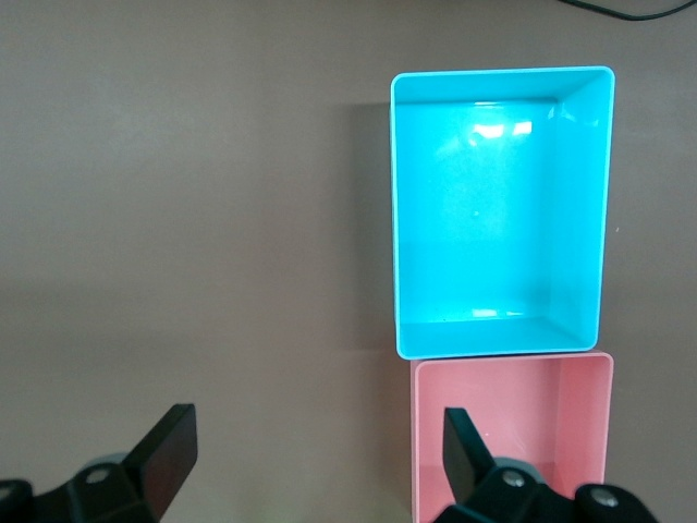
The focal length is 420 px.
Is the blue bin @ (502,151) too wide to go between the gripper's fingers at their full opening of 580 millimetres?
No.
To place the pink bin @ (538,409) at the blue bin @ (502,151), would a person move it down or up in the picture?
Up.
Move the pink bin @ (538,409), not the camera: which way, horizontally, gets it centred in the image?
Left.
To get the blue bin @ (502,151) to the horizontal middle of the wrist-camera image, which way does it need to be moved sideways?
Left.
